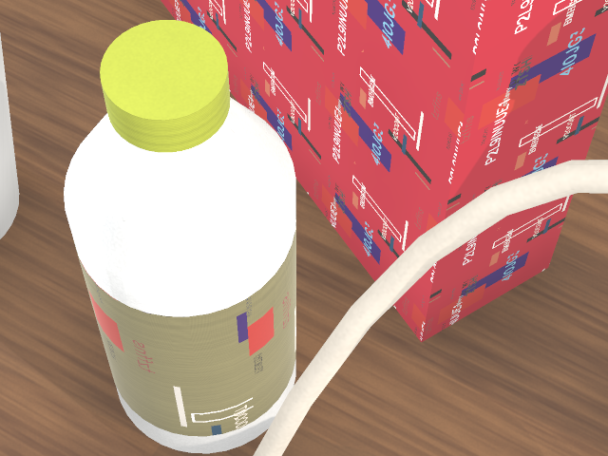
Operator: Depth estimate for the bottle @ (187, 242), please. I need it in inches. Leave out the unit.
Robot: 12.5
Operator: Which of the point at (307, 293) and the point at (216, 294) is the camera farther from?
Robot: point at (307, 293)
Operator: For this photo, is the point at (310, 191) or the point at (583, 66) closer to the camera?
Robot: point at (583, 66)
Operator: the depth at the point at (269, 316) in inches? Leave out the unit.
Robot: 14.2
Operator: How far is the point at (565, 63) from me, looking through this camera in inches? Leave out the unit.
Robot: 13.4
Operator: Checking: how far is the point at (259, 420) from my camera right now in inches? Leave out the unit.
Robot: 16.4
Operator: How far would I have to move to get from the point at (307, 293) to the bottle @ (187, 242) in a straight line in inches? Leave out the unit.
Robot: 5.5
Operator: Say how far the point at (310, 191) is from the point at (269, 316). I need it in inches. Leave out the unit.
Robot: 4.6
